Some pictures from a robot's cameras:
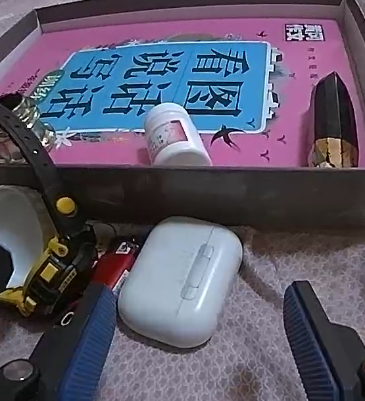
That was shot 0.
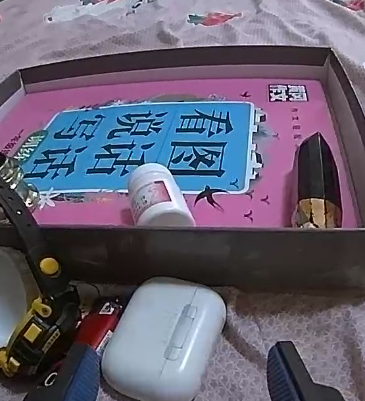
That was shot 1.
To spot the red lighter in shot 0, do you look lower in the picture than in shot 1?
no
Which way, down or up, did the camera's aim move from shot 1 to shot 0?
down
